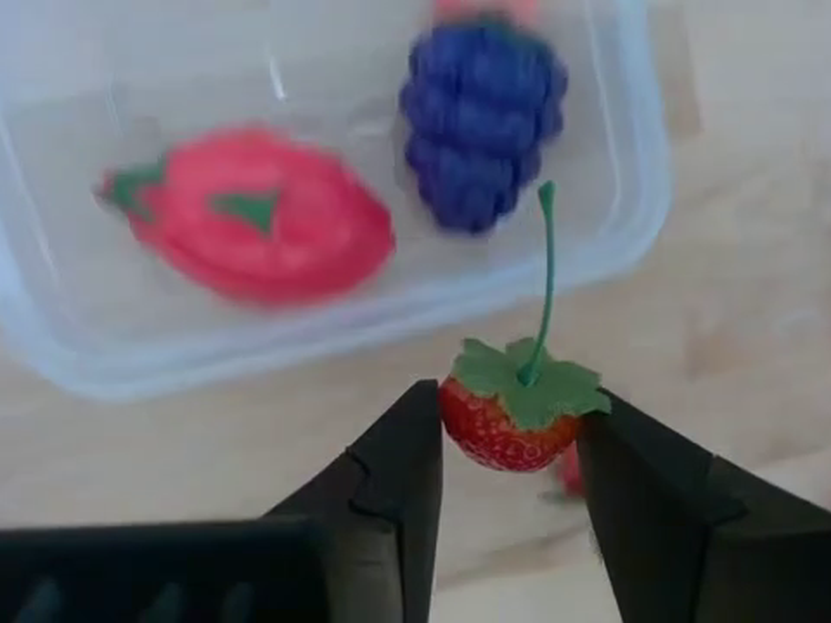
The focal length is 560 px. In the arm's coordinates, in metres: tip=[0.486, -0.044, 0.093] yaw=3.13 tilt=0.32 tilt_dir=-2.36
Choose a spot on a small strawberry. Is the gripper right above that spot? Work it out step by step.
Small strawberry: pixel (516, 397)
Spot straight below the gripper: (520, 413)
Error right in the picture ≈ -0.006 m
Error up in the picture ≈ 0.008 m
Picture right, in the arm's axes = (cos(yaw), sin(yaw)) = (cos(3.13), sin(3.13)) = (-1.000, 0.012)
Picture up, in the arm's axes = (-sin(yaw), cos(yaw)) = (-0.012, -1.000)
Move = error right * picture right + error up * picture up = -0.006 * (-1.000, 0.012) + 0.008 * (-0.012, -1.000) = (0.006, -0.008) m
Target = tip + move = (0.486, -0.044) + (0.006, -0.008) = (0.492, -0.052) m
Distance to move = sqrt(0.006^2 + (-0.008)^2) = 0.010 m
Lined up (within 0.02 m)? 0.010 < 0.02, so yes
